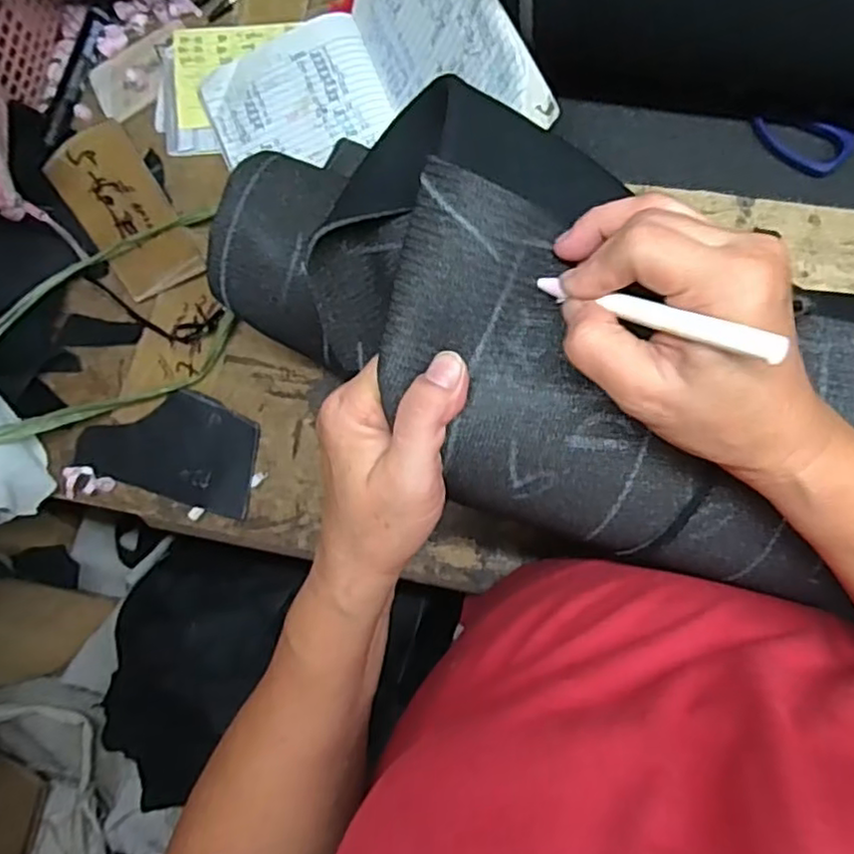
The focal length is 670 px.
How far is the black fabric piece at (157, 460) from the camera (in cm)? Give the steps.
Endpoints: (80, 433), (251, 490)
Real size: about 14.2 cm
Size in the image = sqrt((251 - 80)^2 + (490 - 433)^2) = 180 px
Depth = focal length * real size / size in the image = 670 * 14.2 / 180 = 52.9 cm
